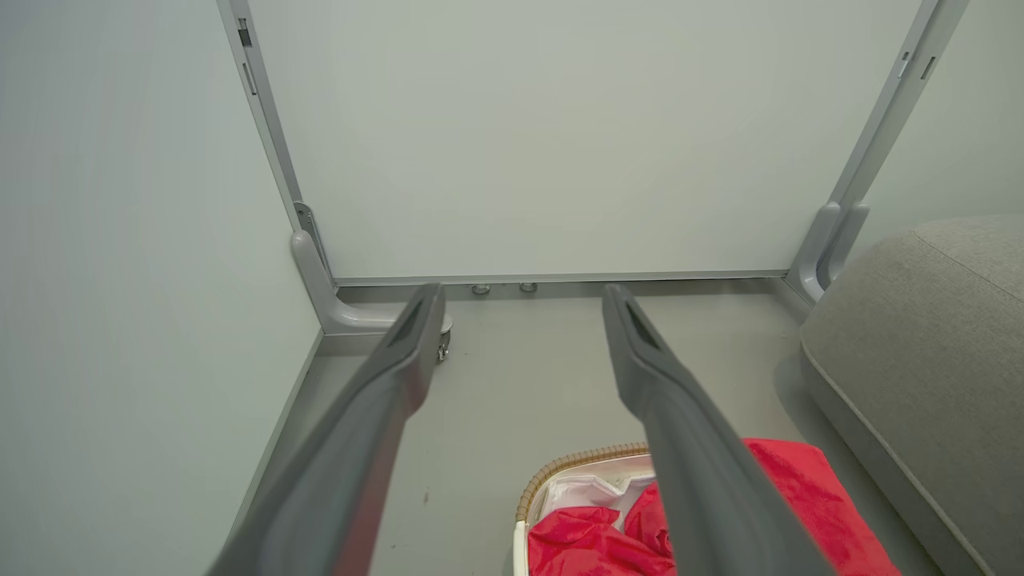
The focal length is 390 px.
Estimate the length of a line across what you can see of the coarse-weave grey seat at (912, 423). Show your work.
Physical span ≈ 36.4 cm
Edges: (912, 230), (912, 530)
Span in the image = 530 - 230 = 300 px
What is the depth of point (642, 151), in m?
0.64
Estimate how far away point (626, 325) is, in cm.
9.1
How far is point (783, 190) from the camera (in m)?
0.70
